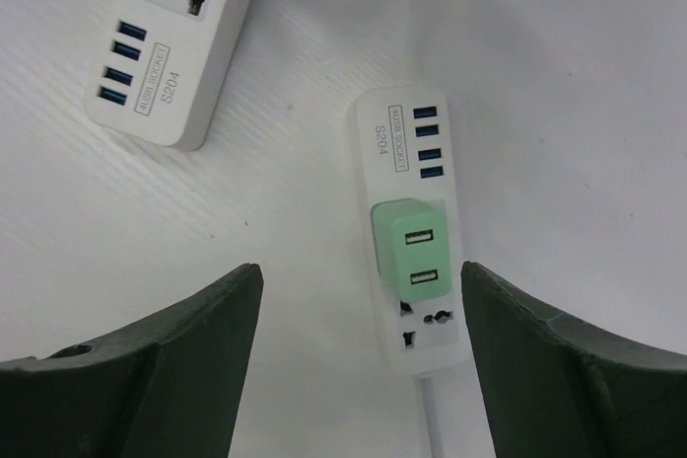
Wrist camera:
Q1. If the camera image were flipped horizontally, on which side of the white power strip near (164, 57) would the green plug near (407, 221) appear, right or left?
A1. Left.

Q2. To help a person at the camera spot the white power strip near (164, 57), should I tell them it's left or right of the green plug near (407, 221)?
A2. Left.

